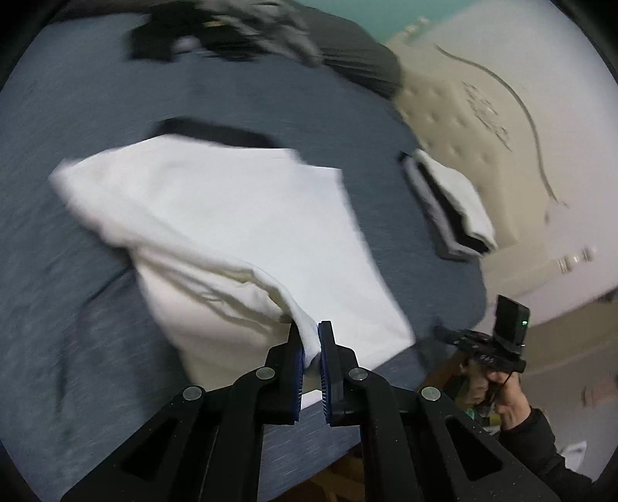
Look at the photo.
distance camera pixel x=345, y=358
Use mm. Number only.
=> 85
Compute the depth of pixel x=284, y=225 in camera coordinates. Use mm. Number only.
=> 307
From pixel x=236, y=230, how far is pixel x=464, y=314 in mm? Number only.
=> 611
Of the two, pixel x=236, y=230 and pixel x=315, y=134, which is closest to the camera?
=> pixel x=236, y=230
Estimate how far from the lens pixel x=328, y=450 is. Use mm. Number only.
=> 216
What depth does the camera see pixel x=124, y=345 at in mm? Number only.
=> 154
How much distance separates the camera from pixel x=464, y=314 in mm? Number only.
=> 528
